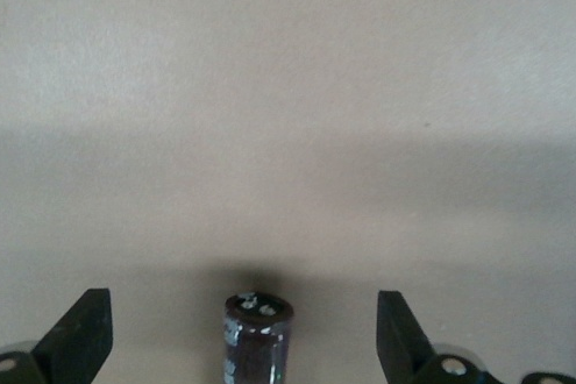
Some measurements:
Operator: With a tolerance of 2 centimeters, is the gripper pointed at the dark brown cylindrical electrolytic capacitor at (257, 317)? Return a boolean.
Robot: True
